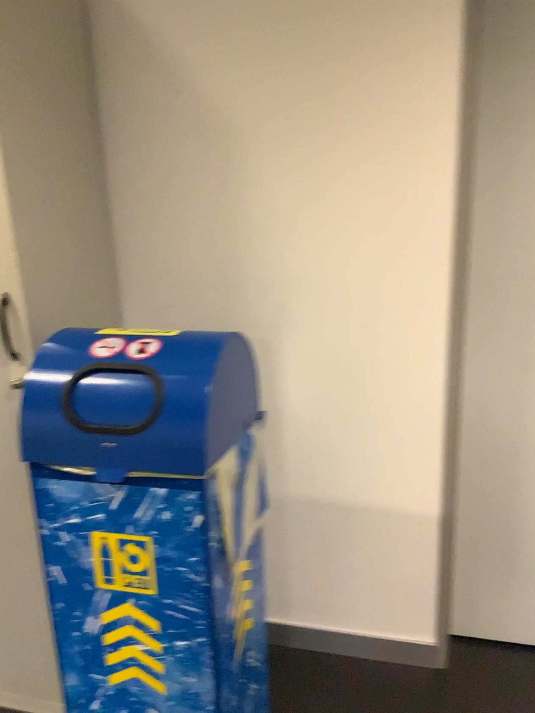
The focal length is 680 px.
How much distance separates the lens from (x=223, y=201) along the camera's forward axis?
174 cm

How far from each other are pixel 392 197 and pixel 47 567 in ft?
3.74

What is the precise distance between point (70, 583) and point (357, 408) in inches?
33.1

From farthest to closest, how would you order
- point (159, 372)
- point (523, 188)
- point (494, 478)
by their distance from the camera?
point (494, 478)
point (523, 188)
point (159, 372)

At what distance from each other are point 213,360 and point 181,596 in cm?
47

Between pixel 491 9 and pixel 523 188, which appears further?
pixel 523 188

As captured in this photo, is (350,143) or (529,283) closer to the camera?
(350,143)

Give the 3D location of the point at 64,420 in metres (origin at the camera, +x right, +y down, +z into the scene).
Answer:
(-0.39, 0.12, 1.29)

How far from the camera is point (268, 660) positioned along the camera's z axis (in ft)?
6.48

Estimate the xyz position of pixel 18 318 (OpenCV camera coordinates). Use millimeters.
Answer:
(-547, -83, 1490)

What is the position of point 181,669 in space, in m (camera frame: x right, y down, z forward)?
(-0.17, 0.64, 1.37)

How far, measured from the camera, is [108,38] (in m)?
1.71

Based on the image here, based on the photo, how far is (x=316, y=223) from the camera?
5.57 ft

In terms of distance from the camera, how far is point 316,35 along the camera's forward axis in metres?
1.57

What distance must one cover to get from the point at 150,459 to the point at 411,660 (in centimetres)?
119

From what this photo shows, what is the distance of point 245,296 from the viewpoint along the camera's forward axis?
180 cm

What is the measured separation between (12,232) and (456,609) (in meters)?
1.64

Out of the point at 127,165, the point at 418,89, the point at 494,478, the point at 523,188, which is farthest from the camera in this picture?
the point at 494,478

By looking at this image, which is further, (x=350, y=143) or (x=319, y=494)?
(x=319, y=494)

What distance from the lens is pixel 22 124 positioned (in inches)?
56.3

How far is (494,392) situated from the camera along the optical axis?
1832mm

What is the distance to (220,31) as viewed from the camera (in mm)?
1619

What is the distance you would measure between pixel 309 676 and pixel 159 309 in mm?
1134
